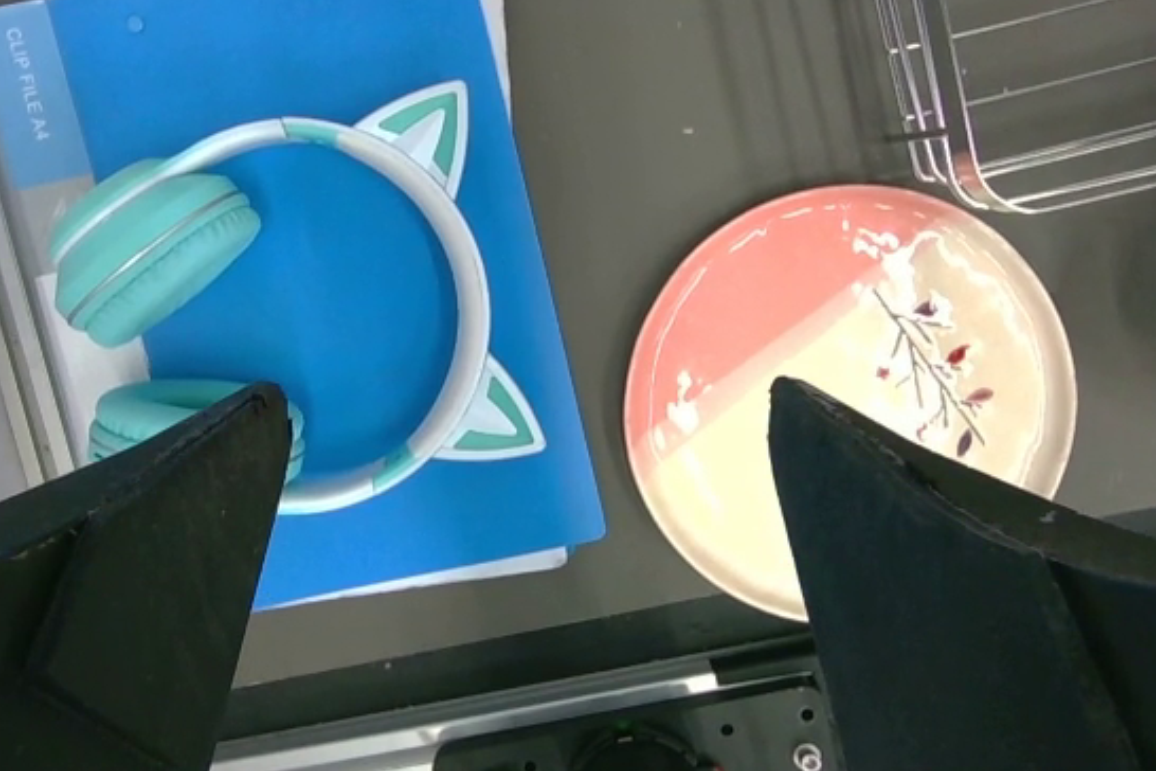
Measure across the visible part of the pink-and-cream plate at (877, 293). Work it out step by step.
True size ≈ 20.8 cm
Opposite edges: (639, 484), (1040, 282)
Apparent size = sqrt((1040 - 639)^2 + (484 - 282)^2) = 449 px
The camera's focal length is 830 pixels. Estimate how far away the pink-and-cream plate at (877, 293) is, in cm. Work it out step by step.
Depth = focal length * true size / apparent size = 830 * 20.8 / 449 = 38.4 cm
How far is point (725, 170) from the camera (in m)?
0.391
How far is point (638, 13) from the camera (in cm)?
38.6
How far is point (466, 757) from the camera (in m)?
0.419
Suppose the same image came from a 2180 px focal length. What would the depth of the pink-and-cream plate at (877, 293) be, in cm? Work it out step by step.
Depth = focal length * true size / apparent size = 2180 * 20.8 / 449 = 101.0 cm
